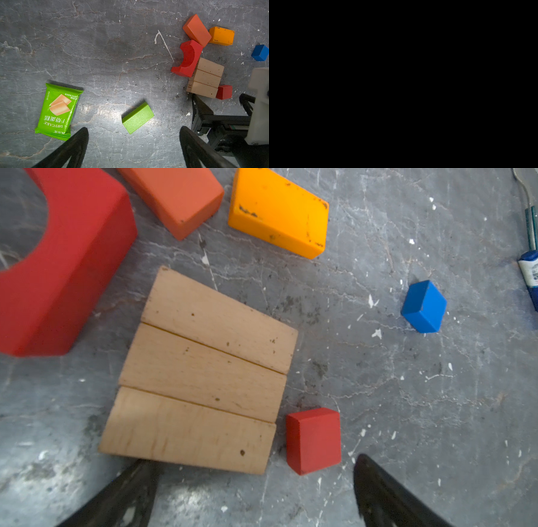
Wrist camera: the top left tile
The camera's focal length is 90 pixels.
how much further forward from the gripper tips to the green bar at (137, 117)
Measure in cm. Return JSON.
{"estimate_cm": 7.2}
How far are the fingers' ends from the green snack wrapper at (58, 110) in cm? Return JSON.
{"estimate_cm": 13.4}
